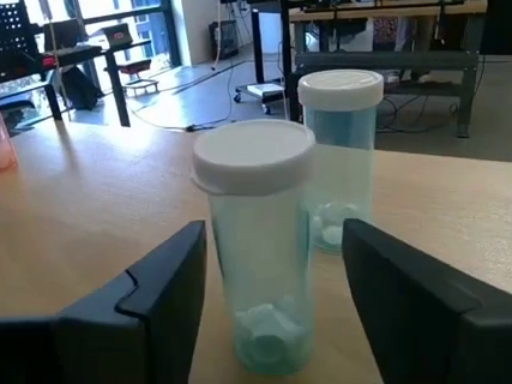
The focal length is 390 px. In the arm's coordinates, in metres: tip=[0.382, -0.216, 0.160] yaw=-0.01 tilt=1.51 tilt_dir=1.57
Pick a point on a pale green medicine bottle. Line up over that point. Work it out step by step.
Pale green medicine bottle: pixel (254, 251)
Where the gripper would land: (288, 305)
Offset right in the picture ≈ -0.007 m
Offset up in the picture ≈ -0.023 m, ignoring height (the point only appears above the landing spot because of the viewpoint)
Picture right, in the arm's axes = (cos(yaw), sin(yaw)) = (cos(-0.01), sin(-0.01)) = (1.000, -0.010)
Picture up, in the arm's axes = (-sin(yaw), cos(yaw)) = (0.010, 1.000)
Move = offset right × picture right + offset up × picture up = -0.007 × (1.000, -0.010) + (-0.023) × (0.010, 1.000) = (-0.007, -0.023) m
Goal = tip + move = (0.382, -0.216) + (-0.007, -0.023) = (0.375, -0.239) m
Distance to move = √((-0.007)² + (-0.023)²) = 0.024 m
Lined up before the move (within 0.02 m)? 0.024 ≥ 0.02, so no
